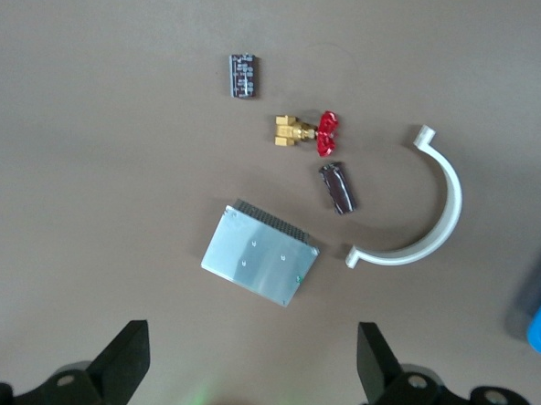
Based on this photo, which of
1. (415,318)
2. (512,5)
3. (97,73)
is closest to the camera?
(512,5)

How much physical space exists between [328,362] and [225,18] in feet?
1.656

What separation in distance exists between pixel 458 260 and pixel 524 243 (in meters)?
0.082

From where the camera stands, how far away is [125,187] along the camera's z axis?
1.619ft

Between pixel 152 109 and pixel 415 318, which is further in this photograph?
pixel 415 318

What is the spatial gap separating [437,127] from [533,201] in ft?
0.509

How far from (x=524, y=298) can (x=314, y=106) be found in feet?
1.268

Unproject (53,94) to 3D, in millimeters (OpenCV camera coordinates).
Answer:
(-282, -141, 463)

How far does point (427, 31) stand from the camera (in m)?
0.387

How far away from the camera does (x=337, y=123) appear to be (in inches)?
16.38

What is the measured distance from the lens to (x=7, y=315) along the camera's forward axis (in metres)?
0.597

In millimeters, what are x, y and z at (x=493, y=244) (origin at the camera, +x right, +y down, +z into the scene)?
(291, 54, 454)

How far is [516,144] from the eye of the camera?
1.352 feet

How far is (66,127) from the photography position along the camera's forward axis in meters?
0.475

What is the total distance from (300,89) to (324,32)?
6.8 centimetres

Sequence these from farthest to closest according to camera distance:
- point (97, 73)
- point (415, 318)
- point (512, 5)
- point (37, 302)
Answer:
point (37, 302)
point (415, 318)
point (97, 73)
point (512, 5)

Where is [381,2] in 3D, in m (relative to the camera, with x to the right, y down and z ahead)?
(0.121, -0.218, 0.384)

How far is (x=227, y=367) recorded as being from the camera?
1.890 feet

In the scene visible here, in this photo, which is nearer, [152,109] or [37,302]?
[152,109]

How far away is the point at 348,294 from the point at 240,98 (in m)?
0.307

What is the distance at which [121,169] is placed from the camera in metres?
0.485

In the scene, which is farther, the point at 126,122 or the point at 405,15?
the point at 126,122

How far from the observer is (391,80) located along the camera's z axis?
1.338ft
